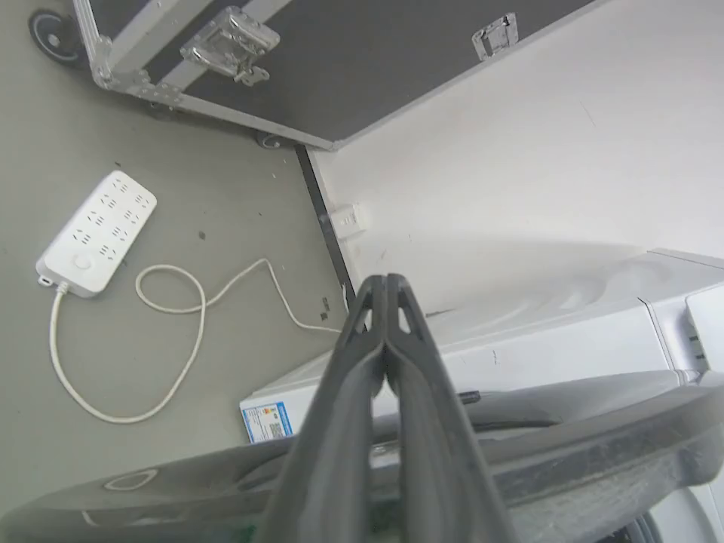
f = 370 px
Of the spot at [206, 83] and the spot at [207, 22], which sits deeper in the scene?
The spot at [206, 83].

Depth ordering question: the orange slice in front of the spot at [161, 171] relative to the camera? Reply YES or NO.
No orange slice in view.

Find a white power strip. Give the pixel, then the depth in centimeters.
[94, 233], 63.9 cm

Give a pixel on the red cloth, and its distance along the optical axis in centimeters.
Not found.

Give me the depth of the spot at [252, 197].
101.9 cm.

